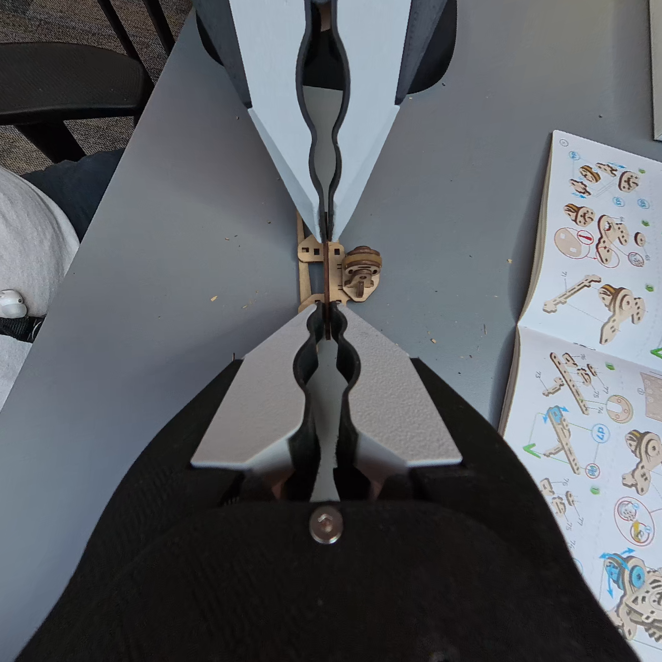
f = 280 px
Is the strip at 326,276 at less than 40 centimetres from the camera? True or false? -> true
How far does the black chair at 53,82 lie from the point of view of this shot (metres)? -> Close to 0.308 metres.
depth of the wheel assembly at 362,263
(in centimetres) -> That's 13.9 centimetres.
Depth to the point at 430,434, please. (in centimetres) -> Its depth is about 7.1 centimetres.
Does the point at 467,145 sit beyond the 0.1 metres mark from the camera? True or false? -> true
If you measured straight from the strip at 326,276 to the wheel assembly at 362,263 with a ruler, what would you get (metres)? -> Close to 0.026 metres.
